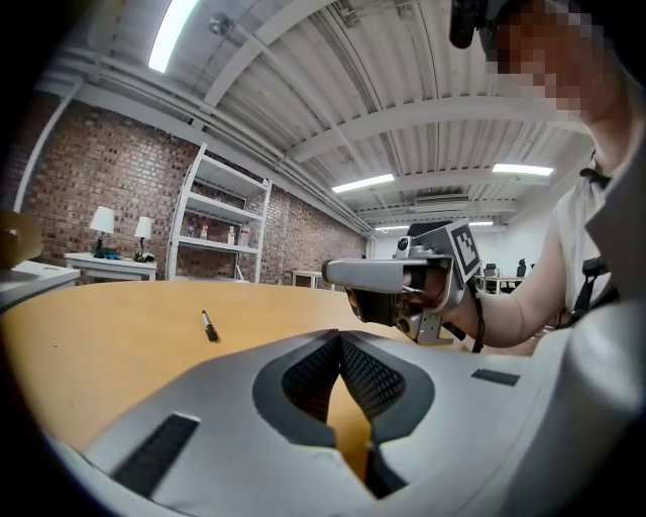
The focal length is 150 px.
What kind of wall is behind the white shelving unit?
It is a brick wall.
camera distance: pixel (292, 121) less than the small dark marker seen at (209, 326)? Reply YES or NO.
NO.
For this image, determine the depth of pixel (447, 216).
About 4.15 m.
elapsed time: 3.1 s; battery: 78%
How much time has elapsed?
3.1 s
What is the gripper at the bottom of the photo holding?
It isn't holding anything.
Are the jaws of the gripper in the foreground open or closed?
The jaws look closed at their tips, with a gap between them nearer the camera.
